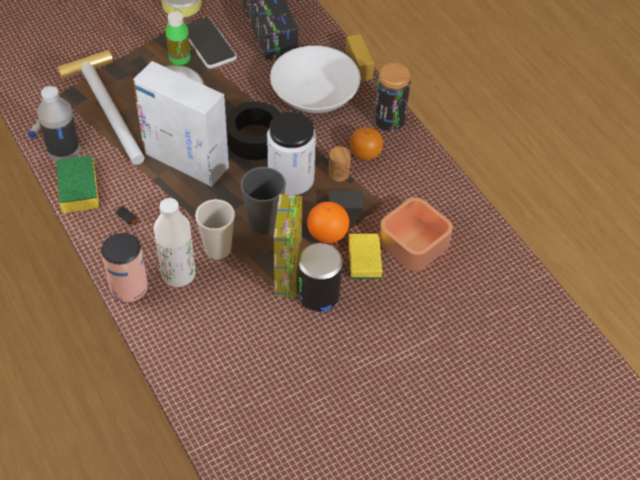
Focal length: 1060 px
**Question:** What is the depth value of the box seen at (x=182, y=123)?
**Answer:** Approx. 1.92 metres.

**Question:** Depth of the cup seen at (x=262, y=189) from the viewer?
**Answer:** Approx. 1.94 metres.

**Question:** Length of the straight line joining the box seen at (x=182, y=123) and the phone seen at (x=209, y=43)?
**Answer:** Approx. 0.38 metres.

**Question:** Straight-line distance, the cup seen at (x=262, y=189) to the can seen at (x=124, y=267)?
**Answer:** Approx. 0.31 metres.

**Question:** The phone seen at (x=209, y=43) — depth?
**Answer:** Approx. 2.24 metres.

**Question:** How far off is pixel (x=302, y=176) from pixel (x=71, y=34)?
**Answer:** Approx. 0.66 metres.

